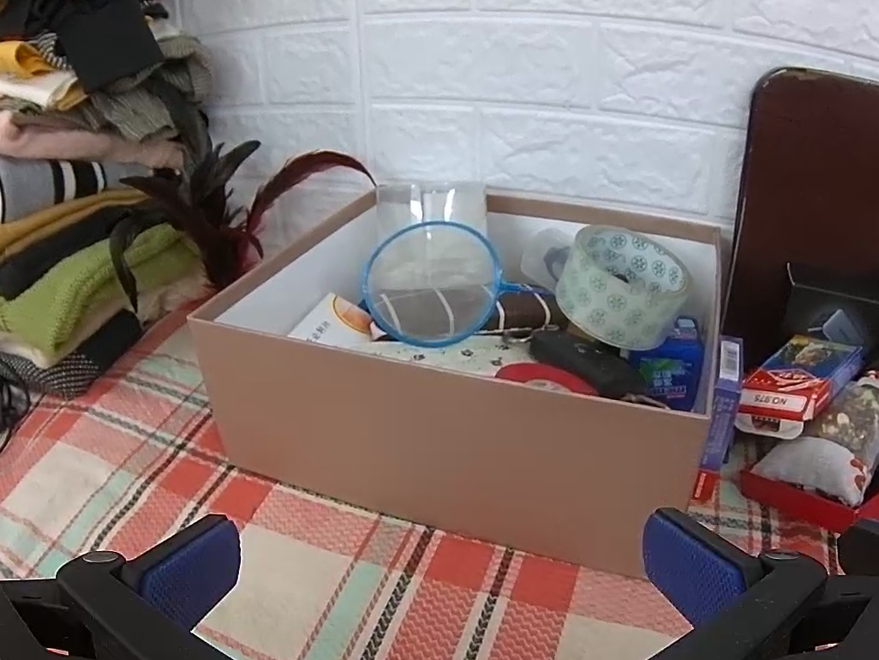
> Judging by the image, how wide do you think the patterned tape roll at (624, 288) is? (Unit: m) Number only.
0.084
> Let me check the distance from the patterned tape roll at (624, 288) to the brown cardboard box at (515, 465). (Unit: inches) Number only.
5.8
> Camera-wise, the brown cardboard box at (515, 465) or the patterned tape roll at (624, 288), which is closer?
brown cardboard box
